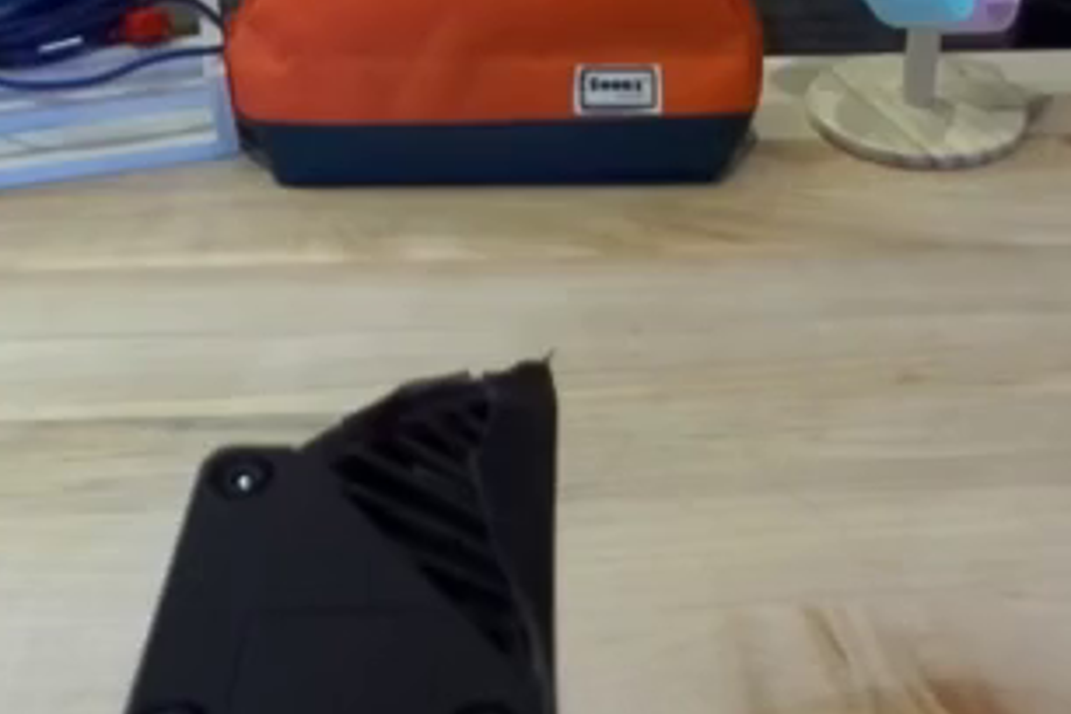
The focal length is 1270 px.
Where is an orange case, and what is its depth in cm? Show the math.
Location: (421, 47)
Edges: (225, 56), (761, 56)
Span in pixels = 761 - 225 = 536 px
Real span ~ 23.1 cm
Distance = focal length * real span / span in pixels = 1270 * 23.1 / 536 = 54.7 cm
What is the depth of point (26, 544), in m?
0.399
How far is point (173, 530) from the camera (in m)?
0.402
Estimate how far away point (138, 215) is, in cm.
55.1
